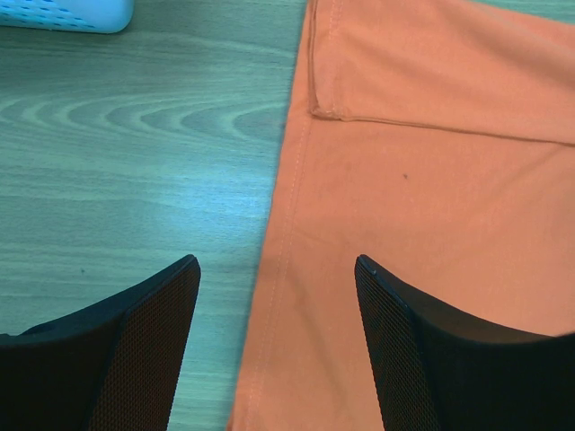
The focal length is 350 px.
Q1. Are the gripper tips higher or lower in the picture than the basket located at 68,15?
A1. lower

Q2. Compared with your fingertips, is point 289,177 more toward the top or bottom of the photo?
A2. top

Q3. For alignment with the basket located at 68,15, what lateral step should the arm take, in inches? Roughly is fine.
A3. 5 in to the left

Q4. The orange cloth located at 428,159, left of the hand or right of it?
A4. right

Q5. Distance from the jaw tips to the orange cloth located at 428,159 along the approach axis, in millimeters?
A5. 107 mm

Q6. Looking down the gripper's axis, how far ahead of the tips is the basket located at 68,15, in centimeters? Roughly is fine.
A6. 14 cm

